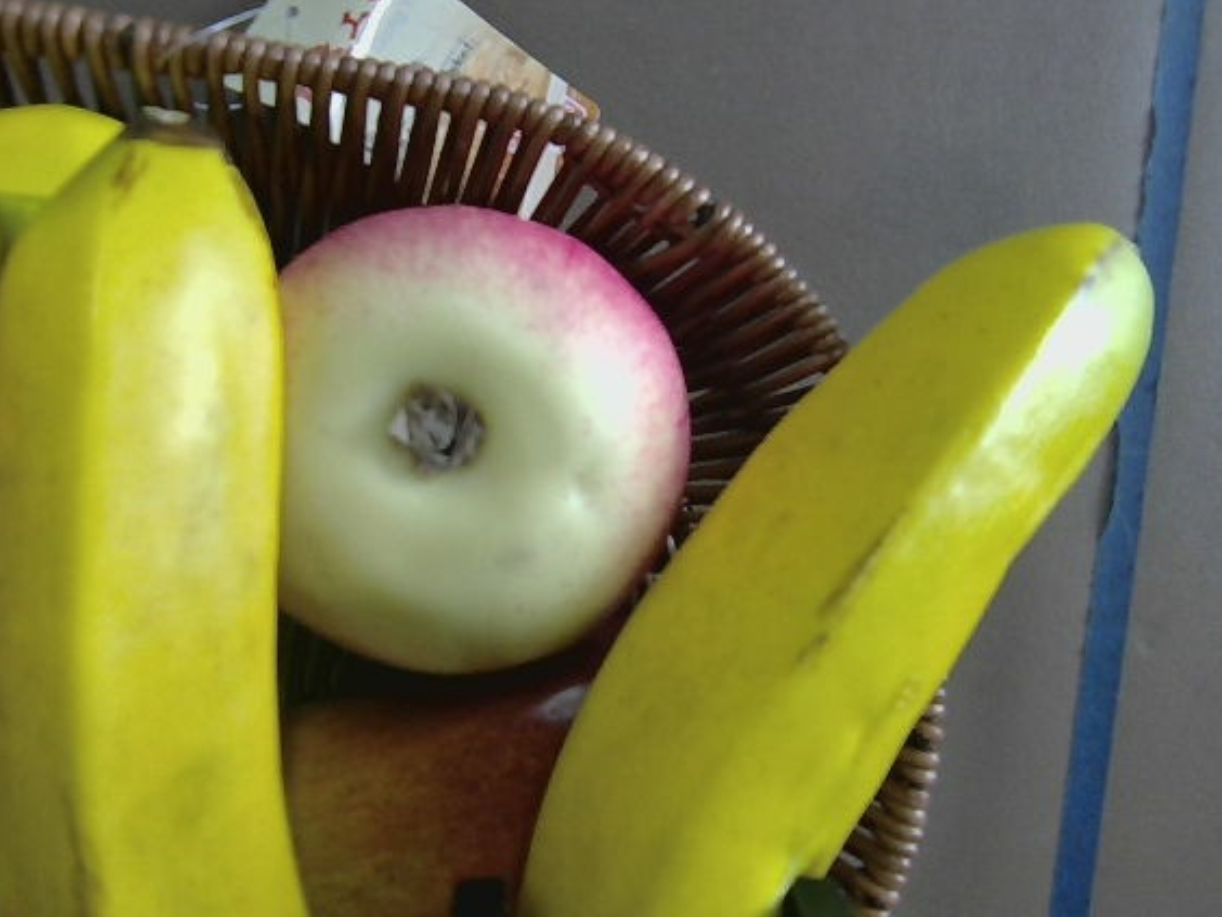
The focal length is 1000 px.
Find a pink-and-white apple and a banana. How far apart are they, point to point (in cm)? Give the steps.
Pink-and-white apple: pixel (488, 460), depth ≈ 14.4 cm
Banana: pixel (757, 699), depth ≈ 10.8 cm
Difference across the image ≈ 3.9 cm
Depth difference = 14.4 − 10.8 = 3.6 cm
Total distance = √(difference across the image² + depth difference²) = √(3.9² + 3.6²) = 5.3 cm
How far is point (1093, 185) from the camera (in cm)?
23.2
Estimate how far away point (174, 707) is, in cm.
11.4
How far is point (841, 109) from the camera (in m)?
0.227
